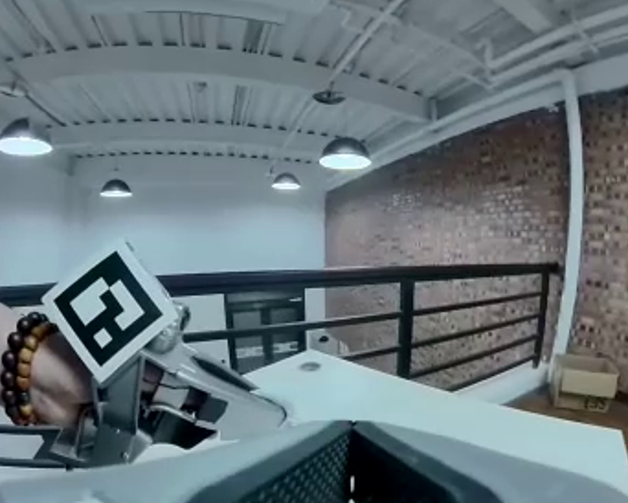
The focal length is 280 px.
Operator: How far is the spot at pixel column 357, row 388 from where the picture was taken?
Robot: About 0.57 m
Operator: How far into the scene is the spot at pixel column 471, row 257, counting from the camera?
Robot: About 2.60 m
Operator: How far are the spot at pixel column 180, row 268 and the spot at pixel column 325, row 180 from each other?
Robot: About 3.59 m
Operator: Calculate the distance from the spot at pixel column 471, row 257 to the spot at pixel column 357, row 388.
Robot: About 2.56 m
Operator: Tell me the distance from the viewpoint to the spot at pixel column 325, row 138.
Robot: About 4.60 m
